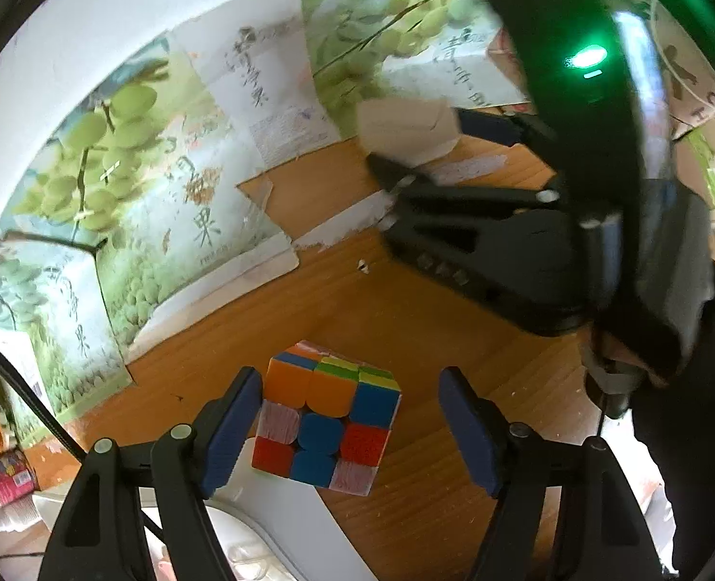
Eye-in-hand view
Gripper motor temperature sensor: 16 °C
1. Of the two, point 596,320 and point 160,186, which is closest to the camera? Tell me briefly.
In the depth comparison of point 596,320 and point 160,186, the closer one is point 596,320.
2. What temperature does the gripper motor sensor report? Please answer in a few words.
16 °C
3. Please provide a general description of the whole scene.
A multicoloured puzzle cube rests on a brown wood-toned surface near the open jaws of a dark gripper. Another piece of dark mechanical equipment, with an illuminated indicator, occupies the upper right. Sheets with printed decoration and assorted other items surround the work area.
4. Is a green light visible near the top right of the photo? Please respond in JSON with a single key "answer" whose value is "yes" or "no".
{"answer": "yes"}
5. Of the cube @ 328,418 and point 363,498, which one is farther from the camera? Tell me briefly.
From the camera's viewpoint, the farther of point 363,498 and the cube @ 328,418 is point 363,498.
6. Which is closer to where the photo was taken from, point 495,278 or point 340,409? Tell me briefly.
Between point 495,278 and point 340,409, the lens is nearest to point 495,278.
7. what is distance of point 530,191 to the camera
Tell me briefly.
From the viewpoint of this photo, point 530,191 is 9.3 cm away.
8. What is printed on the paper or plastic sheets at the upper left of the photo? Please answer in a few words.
Green fruit and Chinese characters
